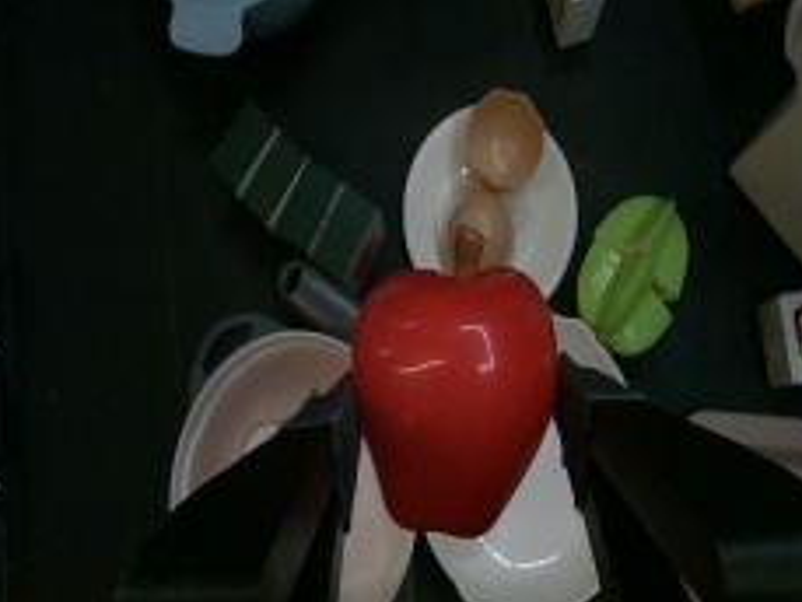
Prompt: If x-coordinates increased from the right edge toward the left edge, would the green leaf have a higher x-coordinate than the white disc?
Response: no

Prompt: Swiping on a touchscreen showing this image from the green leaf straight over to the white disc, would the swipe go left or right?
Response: left

